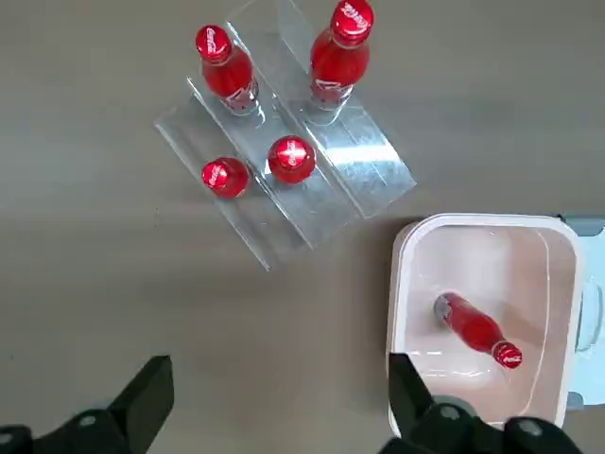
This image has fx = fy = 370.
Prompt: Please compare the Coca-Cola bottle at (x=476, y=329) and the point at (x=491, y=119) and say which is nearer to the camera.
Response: The Coca-Cola bottle at (x=476, y=329)

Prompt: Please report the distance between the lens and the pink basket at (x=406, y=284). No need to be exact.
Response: About 0.46 metres

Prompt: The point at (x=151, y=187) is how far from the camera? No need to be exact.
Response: About 0.58 metres

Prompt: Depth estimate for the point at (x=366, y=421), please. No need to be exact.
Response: About 0.63 metres

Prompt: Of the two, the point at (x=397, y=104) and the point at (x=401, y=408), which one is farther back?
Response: The point at (x=397, y=104)

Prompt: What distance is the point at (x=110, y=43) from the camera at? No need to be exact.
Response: About 0.55 metres

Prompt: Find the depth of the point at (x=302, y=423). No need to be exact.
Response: About 0.63 metres

